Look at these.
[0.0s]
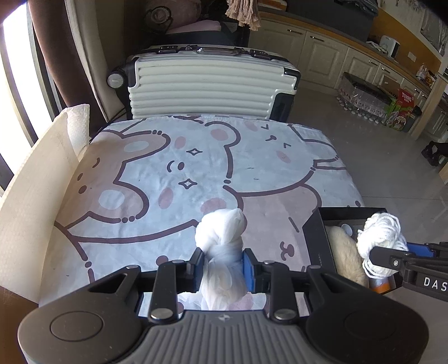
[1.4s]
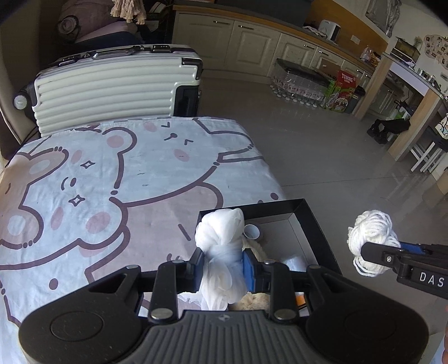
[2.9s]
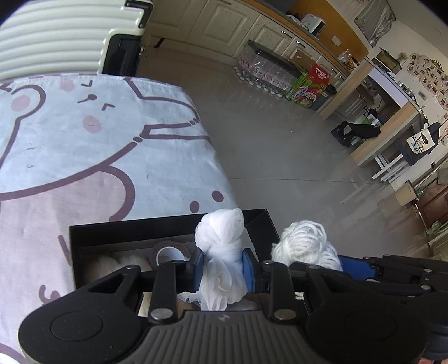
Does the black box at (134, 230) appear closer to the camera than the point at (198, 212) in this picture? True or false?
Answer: true
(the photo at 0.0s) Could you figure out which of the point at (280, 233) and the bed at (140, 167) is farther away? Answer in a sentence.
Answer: Measured from the camera, the farther of the point at (280, 233) and the bed at (140, 167) is the bed at (140, 167).
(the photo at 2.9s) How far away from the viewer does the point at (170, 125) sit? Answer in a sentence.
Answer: Relative to the camera, the point at (170, 125) sits at a depth of 33.8 cm.
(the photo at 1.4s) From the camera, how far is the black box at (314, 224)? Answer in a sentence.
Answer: The photo places the black box at (314, 224) at a depth of 34.8 cm.
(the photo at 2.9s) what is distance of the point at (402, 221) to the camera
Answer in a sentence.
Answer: The camera's distance to the point at (402, 221) comes out to 152.0 cm.
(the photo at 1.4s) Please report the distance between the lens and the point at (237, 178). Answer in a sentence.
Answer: The camera is separated from the point at (237, 178) by 46.0 cm.
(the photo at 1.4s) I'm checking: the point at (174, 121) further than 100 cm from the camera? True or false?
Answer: false
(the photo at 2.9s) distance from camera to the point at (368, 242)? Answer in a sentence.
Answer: The camera is separated from the point at (368, 242) by 88.3 cm.
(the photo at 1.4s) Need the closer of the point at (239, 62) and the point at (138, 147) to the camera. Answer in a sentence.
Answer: Comparing the point at (239, 62) and the point at (138, 147), the smaller distance from the camera belongs to the point at (138, 147).
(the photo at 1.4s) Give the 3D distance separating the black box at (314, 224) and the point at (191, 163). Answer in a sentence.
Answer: The distance separating the black box at (314, 224) and the point at (191, 163) is roughly 28.7 cm.
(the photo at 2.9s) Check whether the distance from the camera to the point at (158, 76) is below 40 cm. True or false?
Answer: false
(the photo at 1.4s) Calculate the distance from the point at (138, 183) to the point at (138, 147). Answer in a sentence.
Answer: The real-world distance between the point at (138, 183) and the point at (138, 147) is approximately 11.3 cm.
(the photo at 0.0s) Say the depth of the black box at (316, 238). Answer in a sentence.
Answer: The distance from the camera to the black box at (316, 238) is 33.8 cm.
